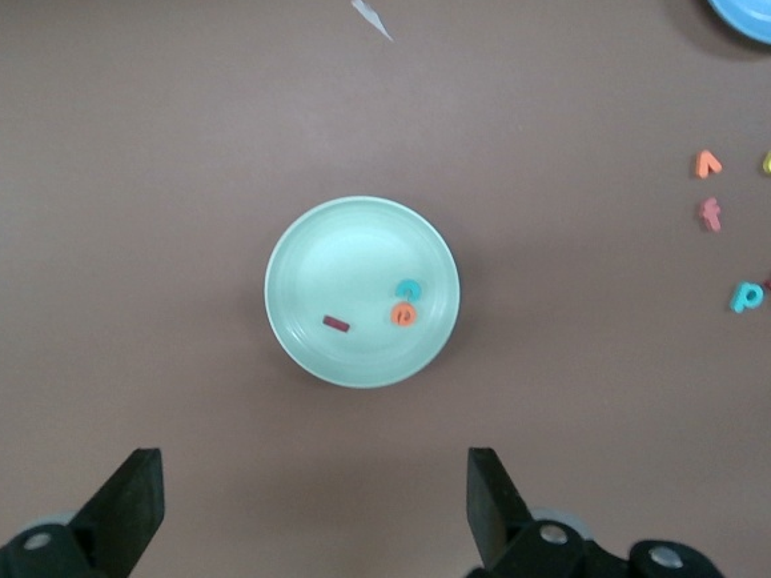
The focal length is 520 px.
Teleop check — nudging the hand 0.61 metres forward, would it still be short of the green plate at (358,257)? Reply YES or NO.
NO
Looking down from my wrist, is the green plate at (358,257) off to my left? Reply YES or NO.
NO
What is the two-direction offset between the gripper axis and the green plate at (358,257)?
0.020 metres to the right, 0.036 metres up
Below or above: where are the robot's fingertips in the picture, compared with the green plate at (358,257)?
below
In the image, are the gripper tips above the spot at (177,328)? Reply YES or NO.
NO
